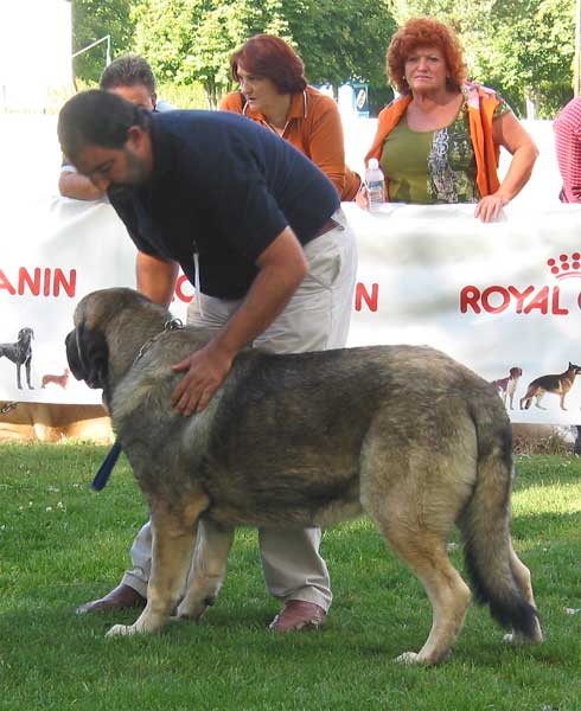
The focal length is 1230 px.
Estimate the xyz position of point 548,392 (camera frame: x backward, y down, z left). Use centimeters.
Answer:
(-814, 25, -171)

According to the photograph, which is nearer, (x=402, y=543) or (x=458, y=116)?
(x=402, y=543)

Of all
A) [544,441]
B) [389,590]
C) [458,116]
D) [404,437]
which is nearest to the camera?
[404,437]

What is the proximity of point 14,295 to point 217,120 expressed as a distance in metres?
4.56

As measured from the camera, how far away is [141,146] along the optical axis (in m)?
4.06

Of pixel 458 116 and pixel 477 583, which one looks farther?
pixel 458 116

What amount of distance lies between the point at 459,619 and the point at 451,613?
0.14 ft

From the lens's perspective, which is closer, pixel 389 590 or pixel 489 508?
pixel 489 508

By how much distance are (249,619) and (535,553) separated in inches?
65.5

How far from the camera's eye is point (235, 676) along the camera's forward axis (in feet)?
13.8

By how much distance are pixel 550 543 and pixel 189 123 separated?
3.17 meters

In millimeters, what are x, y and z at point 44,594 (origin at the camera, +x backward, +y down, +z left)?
(-5316, 1036, 1067)

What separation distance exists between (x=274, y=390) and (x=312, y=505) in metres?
0.43

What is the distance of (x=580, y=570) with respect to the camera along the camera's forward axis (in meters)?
5.68

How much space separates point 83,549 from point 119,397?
1.70 m

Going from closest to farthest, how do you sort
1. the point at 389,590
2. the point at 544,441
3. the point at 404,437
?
the point at 404,437 < the point at 389,590 < the point at 544,441

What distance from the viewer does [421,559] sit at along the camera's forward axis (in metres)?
4.25

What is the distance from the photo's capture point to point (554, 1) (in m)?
43.3

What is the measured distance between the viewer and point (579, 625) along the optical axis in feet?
15.9

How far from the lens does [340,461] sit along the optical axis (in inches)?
169

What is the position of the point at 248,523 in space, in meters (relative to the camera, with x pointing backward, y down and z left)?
(-4.51, 0.62, 0.15)

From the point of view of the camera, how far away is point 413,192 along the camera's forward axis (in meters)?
7.43

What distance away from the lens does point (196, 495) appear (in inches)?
176
